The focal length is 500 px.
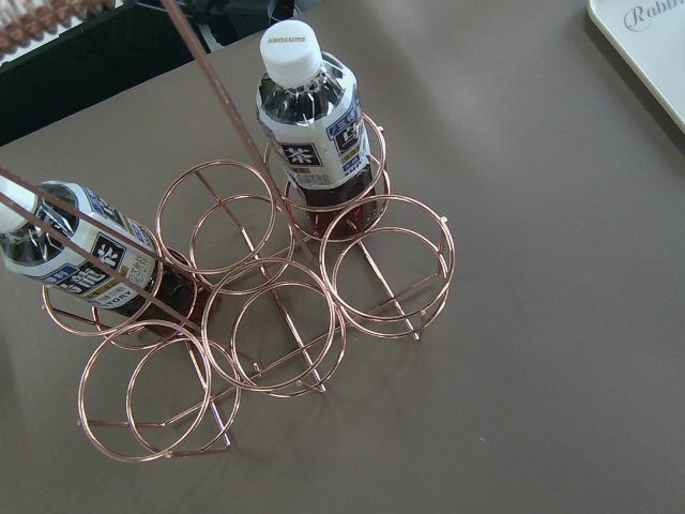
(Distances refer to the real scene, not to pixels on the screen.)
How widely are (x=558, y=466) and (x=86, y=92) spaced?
23.60 inches

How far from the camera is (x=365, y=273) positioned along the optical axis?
0.440 m

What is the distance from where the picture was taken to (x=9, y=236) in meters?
0.270

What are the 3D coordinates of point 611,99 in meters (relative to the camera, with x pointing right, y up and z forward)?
(0.252, 0.151, 0.465)

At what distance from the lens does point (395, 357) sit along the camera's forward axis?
41.2 cm

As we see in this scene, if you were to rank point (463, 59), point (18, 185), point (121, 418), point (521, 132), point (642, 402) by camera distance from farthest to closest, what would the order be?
point (463, 59), point (521, 132), point (121, 418), point (642, 402), point (18, 185)

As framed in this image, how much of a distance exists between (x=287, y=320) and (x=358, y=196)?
14.3 cm

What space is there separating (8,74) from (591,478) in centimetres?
64.9

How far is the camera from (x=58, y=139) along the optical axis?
0.529m

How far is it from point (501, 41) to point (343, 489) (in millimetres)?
444

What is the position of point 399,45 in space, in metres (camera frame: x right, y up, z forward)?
(0.059, 0.221, 0.514)

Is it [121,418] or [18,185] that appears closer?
[18,185]

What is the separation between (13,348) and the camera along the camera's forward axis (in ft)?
1.497

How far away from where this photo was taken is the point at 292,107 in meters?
0.278

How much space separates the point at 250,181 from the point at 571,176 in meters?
0.296

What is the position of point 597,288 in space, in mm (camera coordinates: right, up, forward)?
(210, -24, 411)

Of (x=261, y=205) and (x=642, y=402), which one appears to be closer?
(x=642, y=402)

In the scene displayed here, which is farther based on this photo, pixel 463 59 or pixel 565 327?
pixel 463 59

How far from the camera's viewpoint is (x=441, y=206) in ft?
1.480

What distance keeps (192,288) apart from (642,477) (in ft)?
1.211

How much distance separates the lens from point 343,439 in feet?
1.300

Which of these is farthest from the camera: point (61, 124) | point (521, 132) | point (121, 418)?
point (61, 124)

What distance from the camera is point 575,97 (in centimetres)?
47.0
